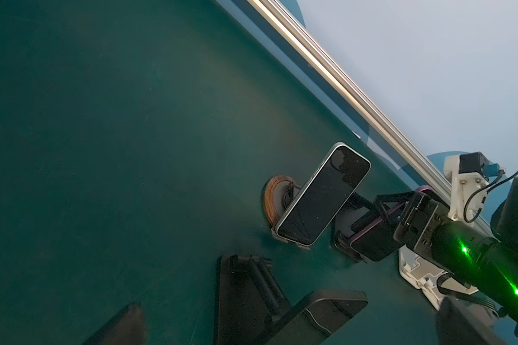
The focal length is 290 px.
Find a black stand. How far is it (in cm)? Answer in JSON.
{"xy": [266, 333], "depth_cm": 23.7}
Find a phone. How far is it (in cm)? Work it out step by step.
Position in the image: (321, 198)
Endpoints: (290, 240), (356, 151)
Size in the image = √((356 - 290)² + (240 - 151)²) = 111 px
Real size ≈ 14.2 cm
Depth = focal length × real size / size in the image = 290 × 14.2 / 111 = 37.1 cm
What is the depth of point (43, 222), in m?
0.242
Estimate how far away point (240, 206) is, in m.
0.376
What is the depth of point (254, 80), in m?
0.503
